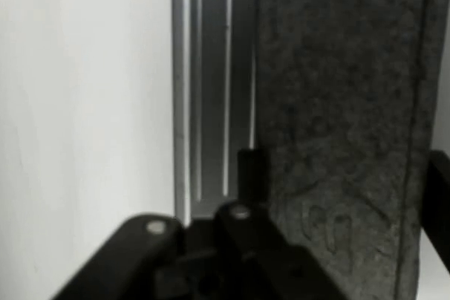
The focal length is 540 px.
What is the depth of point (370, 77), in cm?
13.8
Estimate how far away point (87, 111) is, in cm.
39.4
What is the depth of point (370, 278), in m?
0.158
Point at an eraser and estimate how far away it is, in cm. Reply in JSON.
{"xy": [347, 76], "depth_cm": 13.8}
